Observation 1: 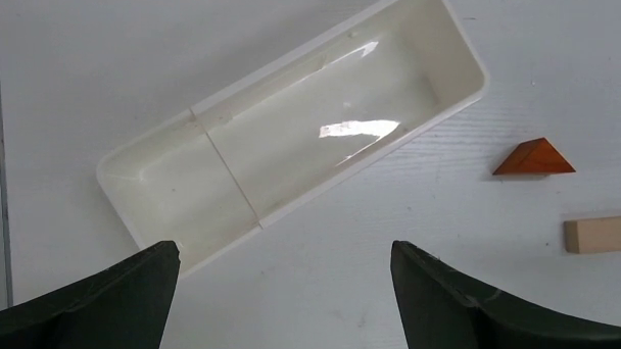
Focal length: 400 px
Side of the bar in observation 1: right.
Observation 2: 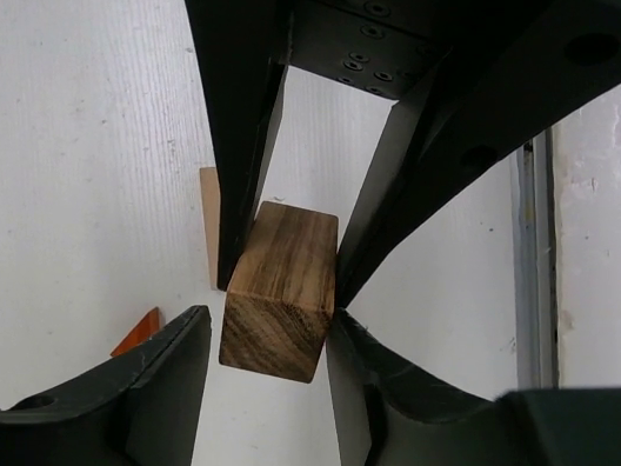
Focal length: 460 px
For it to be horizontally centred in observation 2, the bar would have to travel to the right.
